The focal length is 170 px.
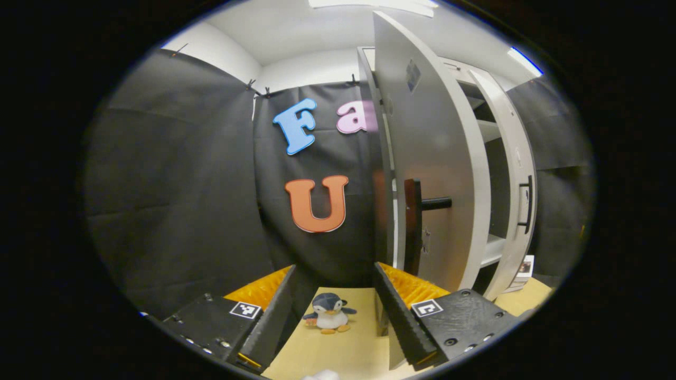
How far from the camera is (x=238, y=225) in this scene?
26.24 inches

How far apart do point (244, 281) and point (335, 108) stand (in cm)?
113.6

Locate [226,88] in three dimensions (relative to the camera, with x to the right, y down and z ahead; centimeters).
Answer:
(-56.5, -59.9, 56.1)

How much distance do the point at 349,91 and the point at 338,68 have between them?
267 mm

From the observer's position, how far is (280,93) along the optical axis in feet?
2.817

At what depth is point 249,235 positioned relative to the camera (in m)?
0.717

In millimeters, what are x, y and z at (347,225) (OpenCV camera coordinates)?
(51, 193, 856)

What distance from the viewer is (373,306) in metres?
0.587

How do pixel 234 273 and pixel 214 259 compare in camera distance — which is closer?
pixel 214 259

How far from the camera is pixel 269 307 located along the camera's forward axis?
0.066 metres

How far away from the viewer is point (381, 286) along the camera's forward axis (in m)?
0.108

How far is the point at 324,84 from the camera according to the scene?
848mm

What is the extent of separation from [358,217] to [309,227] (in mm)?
267

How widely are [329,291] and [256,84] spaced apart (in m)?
1.585

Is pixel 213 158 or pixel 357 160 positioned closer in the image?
pixel 213 158

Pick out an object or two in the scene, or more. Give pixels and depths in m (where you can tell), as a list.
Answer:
- penguin plush (329,312): 0.431 m
- wooden table (348,353)

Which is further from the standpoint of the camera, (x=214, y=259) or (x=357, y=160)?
(x=357, y=160)

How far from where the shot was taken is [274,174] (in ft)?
2.838
